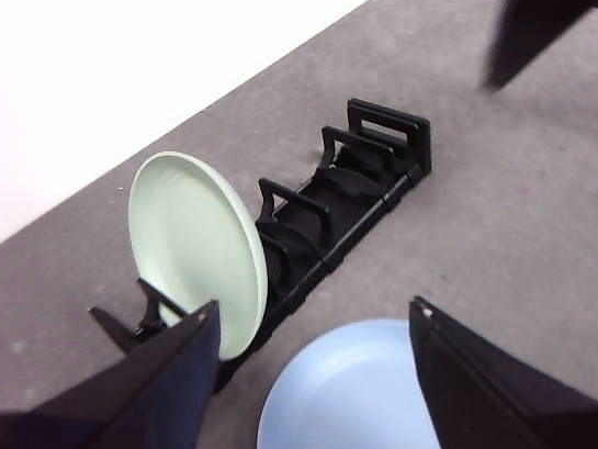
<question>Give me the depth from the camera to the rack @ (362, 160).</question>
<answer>63.1 centimeters</answer>
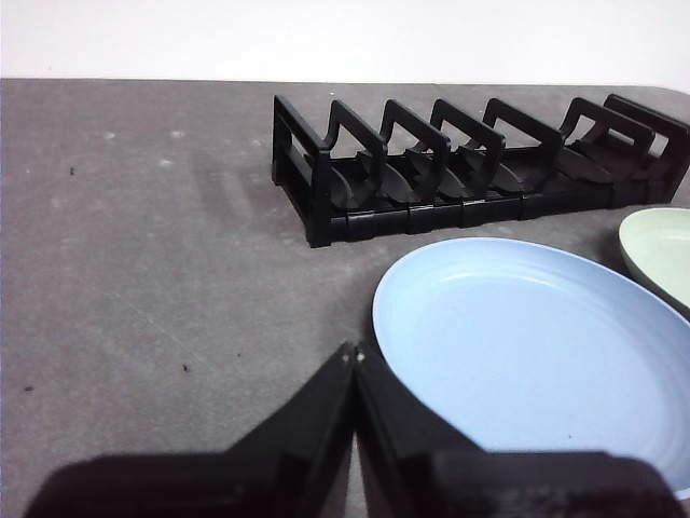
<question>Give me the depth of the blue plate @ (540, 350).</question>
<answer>29.9 centimeters</answer>
